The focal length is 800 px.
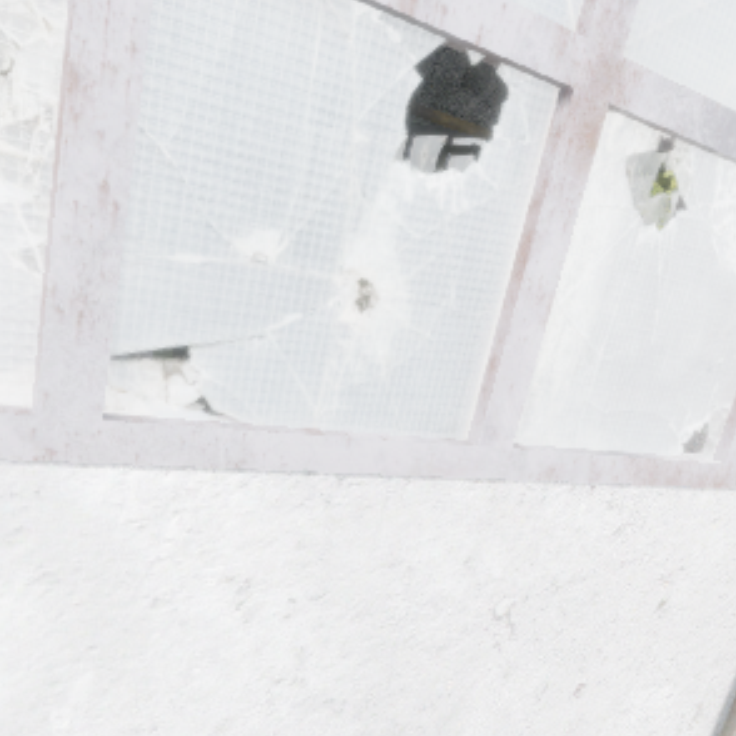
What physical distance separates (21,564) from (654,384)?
9064 millimetres

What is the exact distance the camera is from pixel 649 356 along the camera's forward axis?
9.96 metres

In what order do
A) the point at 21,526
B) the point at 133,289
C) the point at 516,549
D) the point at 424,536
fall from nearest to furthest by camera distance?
1. the point at 21,526
2. the point at 424,536
3. the point at 516,549
4. the point at 133,289

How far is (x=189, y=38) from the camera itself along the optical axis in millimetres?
8131

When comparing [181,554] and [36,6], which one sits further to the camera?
[36,6]

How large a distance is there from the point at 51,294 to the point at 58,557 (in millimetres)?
624

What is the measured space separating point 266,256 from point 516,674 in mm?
10705

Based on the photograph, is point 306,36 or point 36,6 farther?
point 306,36

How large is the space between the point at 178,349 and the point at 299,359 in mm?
5753

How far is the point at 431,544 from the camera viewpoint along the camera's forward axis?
8.21ft

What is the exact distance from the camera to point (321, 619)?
2369 mm

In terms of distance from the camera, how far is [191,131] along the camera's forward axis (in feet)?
65.4

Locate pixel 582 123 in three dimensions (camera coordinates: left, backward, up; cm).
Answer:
(-62, -241, 68)

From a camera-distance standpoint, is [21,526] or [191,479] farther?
[191,479]

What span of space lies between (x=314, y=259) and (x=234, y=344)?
9.72 feet

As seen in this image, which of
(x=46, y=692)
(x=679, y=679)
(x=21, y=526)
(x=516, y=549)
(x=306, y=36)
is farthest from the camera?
(x=306, y=36)

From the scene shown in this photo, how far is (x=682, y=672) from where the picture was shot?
343 centimetres

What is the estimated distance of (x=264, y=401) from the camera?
42.2 ft

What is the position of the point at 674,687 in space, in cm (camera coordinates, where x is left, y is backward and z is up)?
(-142, -344, -148)

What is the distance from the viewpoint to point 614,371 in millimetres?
10417

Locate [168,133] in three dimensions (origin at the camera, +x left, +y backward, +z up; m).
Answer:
(4.46, -19.72, 5.12)

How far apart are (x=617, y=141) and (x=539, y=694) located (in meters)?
9.44

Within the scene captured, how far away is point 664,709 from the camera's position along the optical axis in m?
3.45
